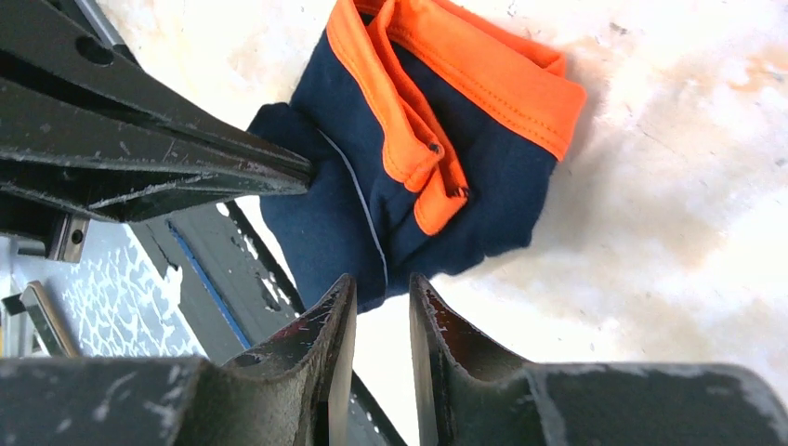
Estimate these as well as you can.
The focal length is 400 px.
quick check: the cloth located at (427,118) left or right of the tool tip
Answer:
right
remaining fingertip advance to the cloth (mm)?
Answer:
31 millimetres
